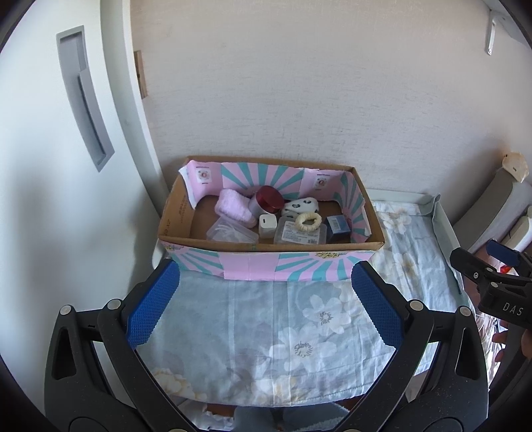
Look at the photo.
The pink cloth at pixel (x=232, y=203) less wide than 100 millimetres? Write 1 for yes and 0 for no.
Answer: 1
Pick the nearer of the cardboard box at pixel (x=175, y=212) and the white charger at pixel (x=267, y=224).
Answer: cardboard box
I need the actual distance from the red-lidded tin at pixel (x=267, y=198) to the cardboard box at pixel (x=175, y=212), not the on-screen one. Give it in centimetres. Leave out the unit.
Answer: 16.3
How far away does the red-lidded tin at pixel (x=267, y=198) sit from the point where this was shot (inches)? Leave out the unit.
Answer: 14.5
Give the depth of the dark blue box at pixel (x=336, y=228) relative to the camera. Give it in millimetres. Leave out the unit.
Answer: 354
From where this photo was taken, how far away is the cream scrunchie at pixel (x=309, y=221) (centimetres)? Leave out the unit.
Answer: 36.9
